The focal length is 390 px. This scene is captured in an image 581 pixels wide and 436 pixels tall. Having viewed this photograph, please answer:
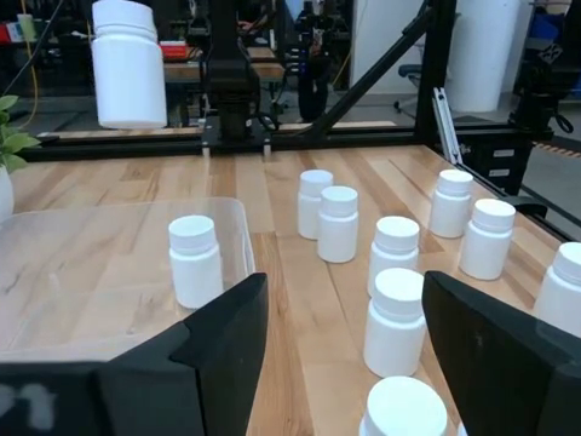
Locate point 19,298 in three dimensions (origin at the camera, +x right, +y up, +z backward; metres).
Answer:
(-0.239, -0.071, -0.358)

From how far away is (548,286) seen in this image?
0.29 meters

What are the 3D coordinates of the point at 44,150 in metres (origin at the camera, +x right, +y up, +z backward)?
(-0.422, 0.115, -0.695)

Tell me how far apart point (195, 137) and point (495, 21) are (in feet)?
14.15

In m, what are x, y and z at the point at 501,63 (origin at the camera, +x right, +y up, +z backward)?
(2.273, 1.662, -4.071)

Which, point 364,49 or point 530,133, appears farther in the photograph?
point 364,49

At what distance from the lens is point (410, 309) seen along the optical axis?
0.24 meters

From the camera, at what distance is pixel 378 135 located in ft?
2.50

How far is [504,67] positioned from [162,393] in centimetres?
499.0

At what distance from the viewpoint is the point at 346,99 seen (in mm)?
715

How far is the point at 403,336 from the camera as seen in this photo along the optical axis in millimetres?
248

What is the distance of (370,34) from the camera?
3.82m

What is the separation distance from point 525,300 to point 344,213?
182 millimetres

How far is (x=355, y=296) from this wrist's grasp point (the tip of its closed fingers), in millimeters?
252

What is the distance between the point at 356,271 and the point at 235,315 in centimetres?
31.7

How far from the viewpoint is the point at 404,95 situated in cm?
482.6

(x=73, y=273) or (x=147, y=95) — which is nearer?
(x=147, y=95)

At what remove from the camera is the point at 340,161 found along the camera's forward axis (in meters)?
0.68

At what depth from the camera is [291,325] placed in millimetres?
320

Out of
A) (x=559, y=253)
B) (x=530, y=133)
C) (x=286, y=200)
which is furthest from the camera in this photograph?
(x=530, y=133)

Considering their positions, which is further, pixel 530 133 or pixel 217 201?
pixel 530 133

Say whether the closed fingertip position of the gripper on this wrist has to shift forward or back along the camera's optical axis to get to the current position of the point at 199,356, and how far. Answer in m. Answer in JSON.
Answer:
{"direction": "back", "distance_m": 0.045}

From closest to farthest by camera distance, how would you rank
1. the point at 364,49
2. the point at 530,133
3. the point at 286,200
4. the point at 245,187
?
the point at 286,200 → the point at 245,187 → the point at 530,133 → the point at 364,49

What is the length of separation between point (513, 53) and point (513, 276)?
4843 millimetres

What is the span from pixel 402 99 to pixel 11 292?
193.38 inches

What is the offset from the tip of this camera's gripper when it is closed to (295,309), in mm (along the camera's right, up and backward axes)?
(-12, -59, -228)

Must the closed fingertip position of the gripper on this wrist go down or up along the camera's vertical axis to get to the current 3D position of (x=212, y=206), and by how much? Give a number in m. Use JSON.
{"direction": "up", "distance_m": 0.030}
